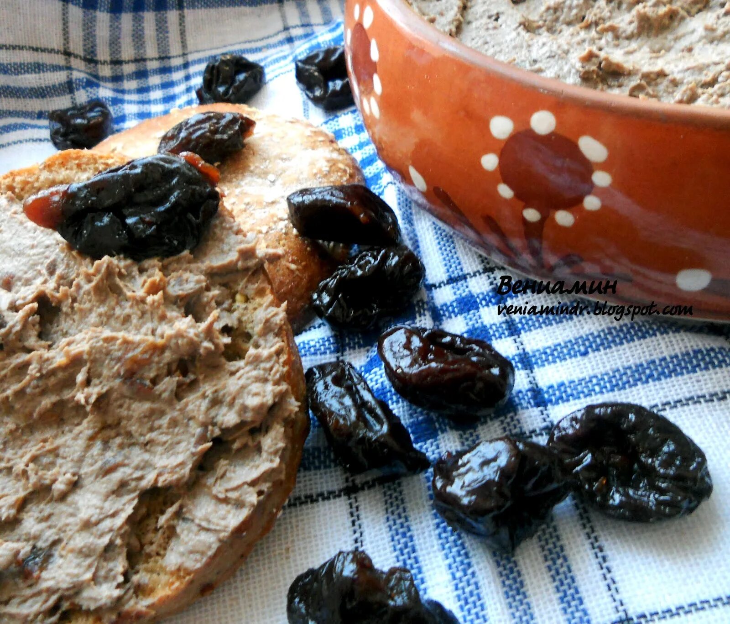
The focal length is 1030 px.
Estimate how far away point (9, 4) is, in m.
0.34
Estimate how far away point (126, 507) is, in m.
0.21
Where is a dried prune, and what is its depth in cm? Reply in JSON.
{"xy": [133, 207], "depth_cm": 22.3}
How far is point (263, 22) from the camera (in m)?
0.38
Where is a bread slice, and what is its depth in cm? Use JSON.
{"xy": [265, 187], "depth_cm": 28.1}
